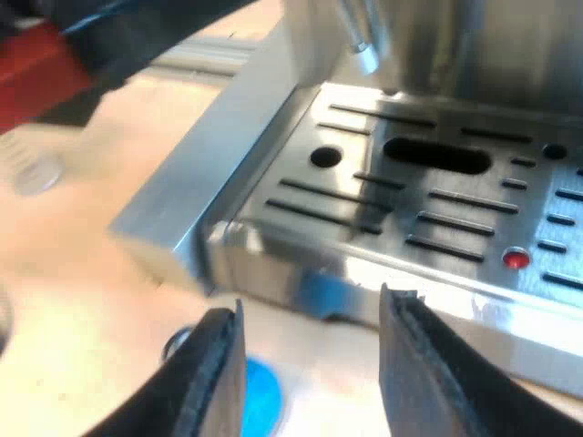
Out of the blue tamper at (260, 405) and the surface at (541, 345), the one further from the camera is the blue tamper at (260, 405).
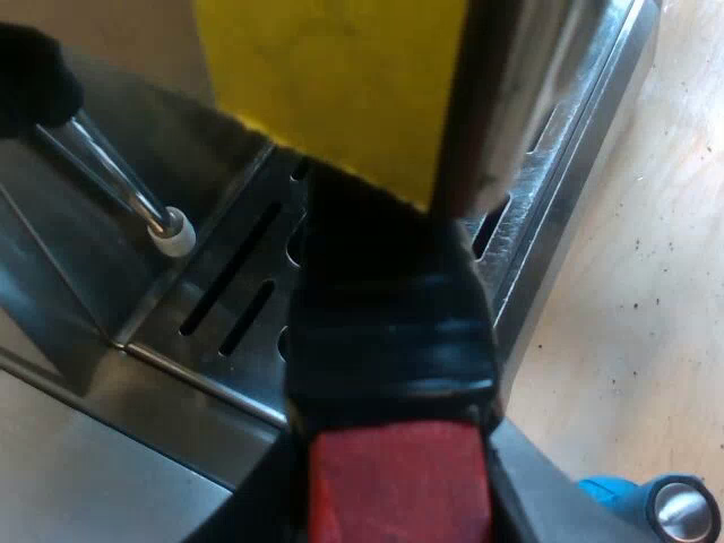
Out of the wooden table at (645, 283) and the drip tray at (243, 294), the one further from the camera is the wooden table.
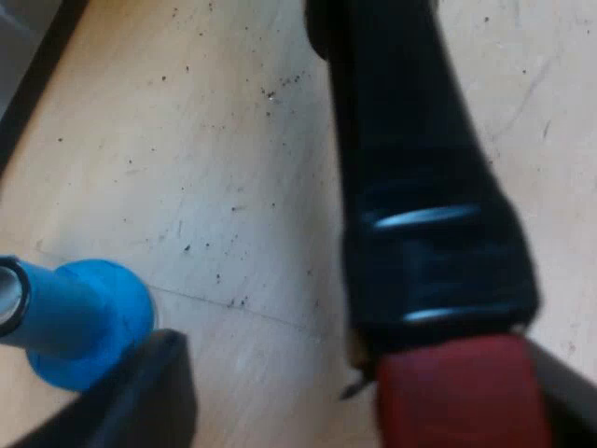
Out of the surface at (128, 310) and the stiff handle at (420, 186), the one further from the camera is the surface at (128, 310).
